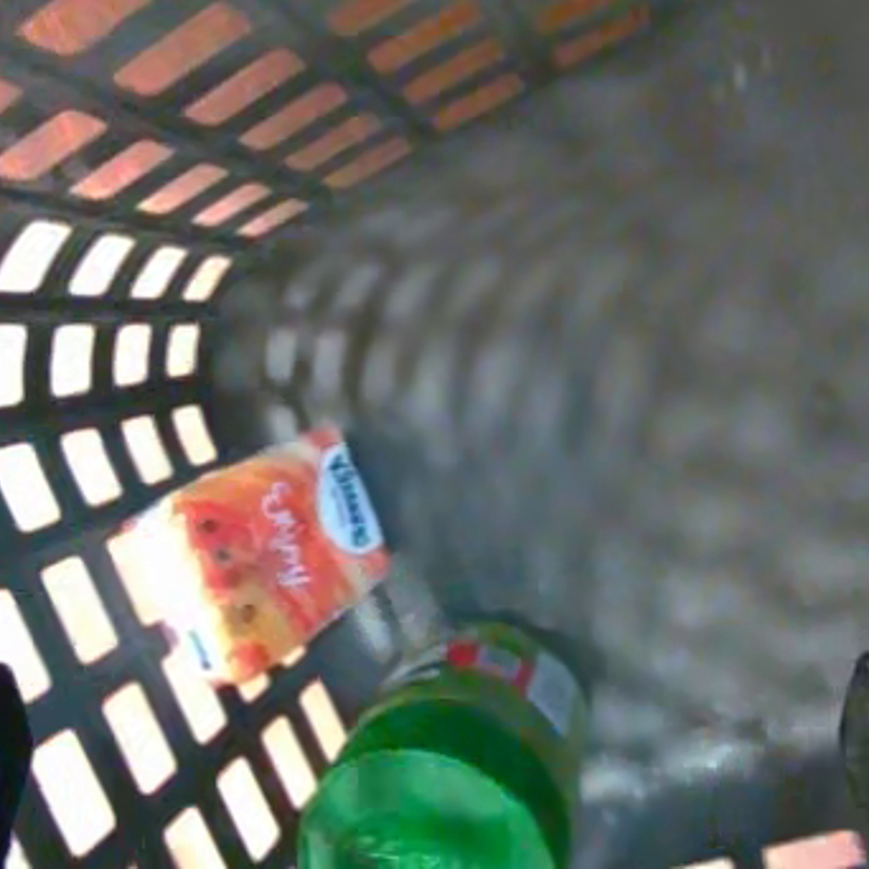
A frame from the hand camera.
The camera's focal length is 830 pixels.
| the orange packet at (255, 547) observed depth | 224 mm. |
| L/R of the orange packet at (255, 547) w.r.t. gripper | Left. |
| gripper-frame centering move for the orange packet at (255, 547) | 51 mm to the left, then 59 mm down. |
